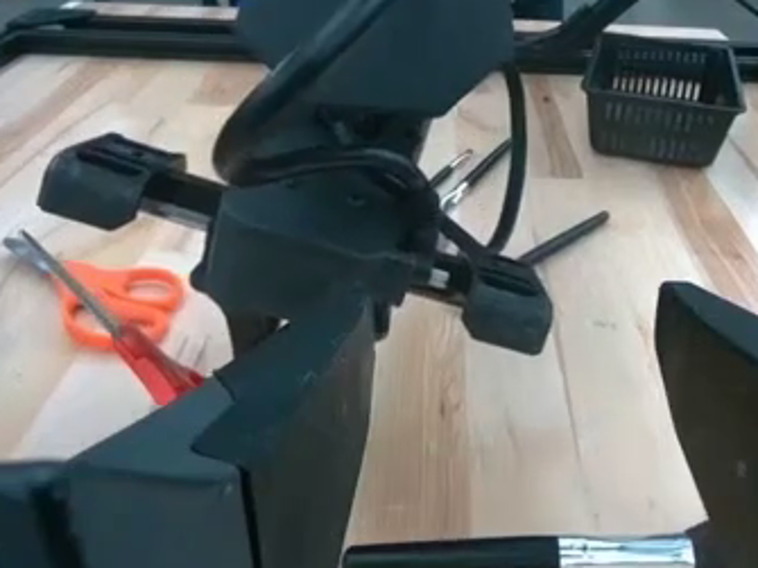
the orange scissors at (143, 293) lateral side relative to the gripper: Left.
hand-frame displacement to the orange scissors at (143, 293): Left: 17.4 cm, down: 12.4 cm, forward: 23.5 cm.
